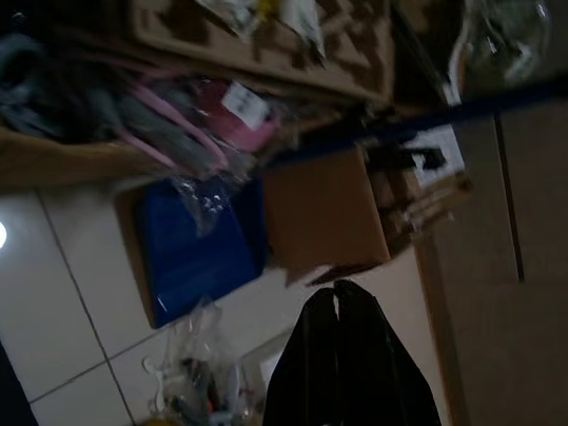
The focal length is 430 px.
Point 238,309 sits one hundred three centimetres from the camera.
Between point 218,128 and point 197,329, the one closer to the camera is point 218,128.
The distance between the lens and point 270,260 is one hundred thirteen centimetres.
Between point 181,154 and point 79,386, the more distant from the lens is point 79,386.
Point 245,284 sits one hundred five centimetres from the camera.
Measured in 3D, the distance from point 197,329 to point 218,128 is fifty-eight centimetres.
